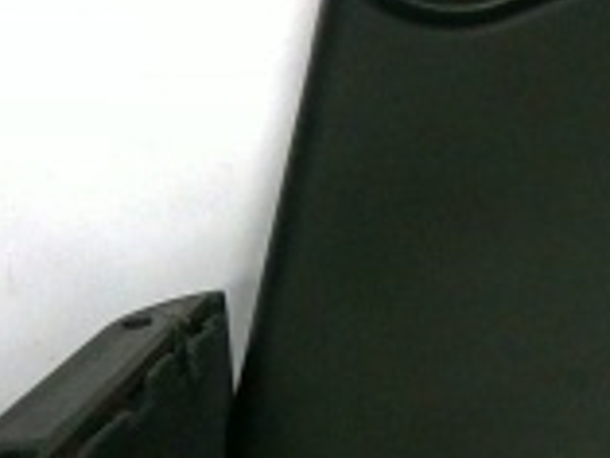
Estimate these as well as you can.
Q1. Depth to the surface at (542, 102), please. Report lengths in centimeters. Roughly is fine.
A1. 10 centimeters

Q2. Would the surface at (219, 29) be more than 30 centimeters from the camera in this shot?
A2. no

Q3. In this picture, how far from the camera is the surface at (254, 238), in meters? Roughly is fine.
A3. 0.10 meters

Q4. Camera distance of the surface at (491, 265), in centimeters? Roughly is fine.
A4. 9 centimeters

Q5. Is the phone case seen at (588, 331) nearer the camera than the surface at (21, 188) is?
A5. yes

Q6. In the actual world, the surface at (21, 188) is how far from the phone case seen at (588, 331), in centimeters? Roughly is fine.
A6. 8 centimeters

